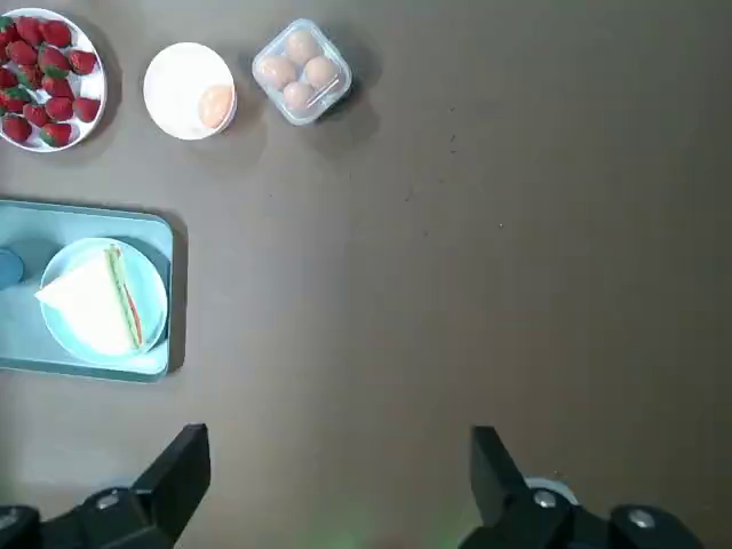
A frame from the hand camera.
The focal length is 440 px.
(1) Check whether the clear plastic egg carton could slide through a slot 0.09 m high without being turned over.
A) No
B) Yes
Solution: B) Yes
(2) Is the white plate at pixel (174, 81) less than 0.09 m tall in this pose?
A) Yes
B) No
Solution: A) Yes
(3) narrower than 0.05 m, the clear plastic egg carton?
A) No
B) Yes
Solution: A) No
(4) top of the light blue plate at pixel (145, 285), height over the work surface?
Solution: 0.03 m
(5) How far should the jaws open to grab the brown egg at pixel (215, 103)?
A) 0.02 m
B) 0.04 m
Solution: B) 0.04 m
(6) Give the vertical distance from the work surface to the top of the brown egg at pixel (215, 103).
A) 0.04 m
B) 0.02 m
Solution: A) 0.04 m
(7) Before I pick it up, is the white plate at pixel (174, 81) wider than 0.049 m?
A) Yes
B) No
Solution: A) Yes
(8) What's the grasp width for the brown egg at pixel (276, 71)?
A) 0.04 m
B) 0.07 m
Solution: A) 0.04 m
